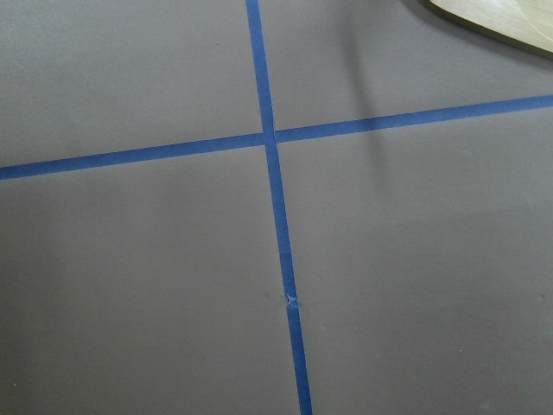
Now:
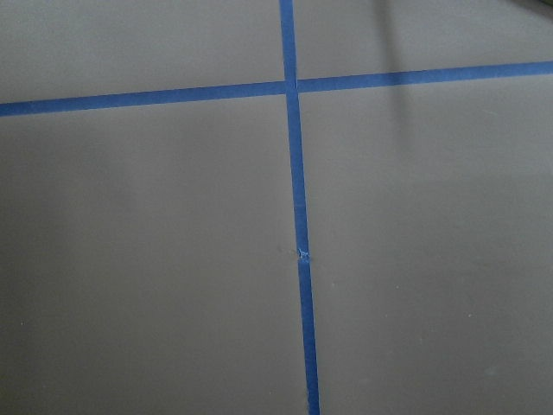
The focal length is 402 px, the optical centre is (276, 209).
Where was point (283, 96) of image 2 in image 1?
[262, 147]
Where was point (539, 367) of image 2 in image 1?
[534, 399]
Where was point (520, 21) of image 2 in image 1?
[486, 62]
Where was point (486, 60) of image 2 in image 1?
[456, 102]
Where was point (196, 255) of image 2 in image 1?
[185, 306]
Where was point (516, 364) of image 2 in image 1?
[510, 397]
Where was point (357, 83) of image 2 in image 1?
[333, 130]
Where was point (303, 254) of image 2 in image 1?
[291, 299]
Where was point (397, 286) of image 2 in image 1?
[386, 326]
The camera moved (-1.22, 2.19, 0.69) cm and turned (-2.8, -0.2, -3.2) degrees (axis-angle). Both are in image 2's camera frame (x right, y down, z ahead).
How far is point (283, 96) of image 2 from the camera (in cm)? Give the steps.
Same point in image 1: (262, 147)
Lens distortion: small
Without the rotation = (262, 147) rotated by (2.8, 0.2, 3.2) degrees = (267, 126)
Shift in y = 126 - 96 = 30 px
Pixels from centre = 126 - 209 = -83 px
Depth = (focal length * move down - pixels from centre * move ahead) / shift = (402 * 2.19 - (-83) * 0.69) / 30 = (880.38 - (-57.27)) / 30 = 937.65 / 30 = 31.3 cm
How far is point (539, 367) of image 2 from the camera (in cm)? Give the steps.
Same point in image 1: (534, 399)
Lens distortion: small
Without the rotation = (534, 399) rotated by (2.8, 0.2, 3.2) degrees = (520, 390)
Shift in y = 390 - 367 = 23 px
Pixels from centre = 390 - 209 = 181 px
Depth = (focal length * move down - pixels from centre * move ahead) / shift = (402 * 2.19 - 181 * 0.69) / 23 = (880.38 - 124.89) / 23 = 755.49 / 23 = 32.8 cm
